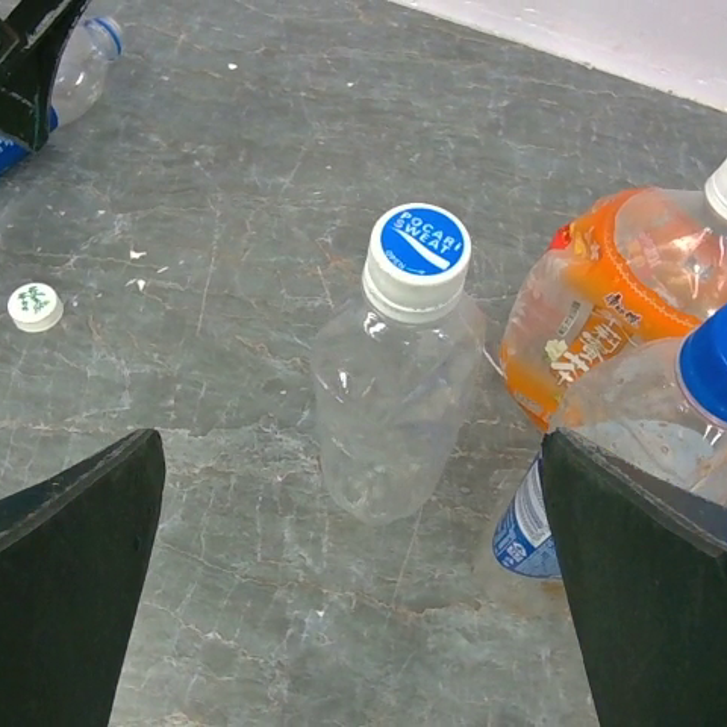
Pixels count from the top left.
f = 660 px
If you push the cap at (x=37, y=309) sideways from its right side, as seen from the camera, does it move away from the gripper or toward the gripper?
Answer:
away from the gripper
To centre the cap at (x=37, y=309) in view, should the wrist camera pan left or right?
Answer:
left
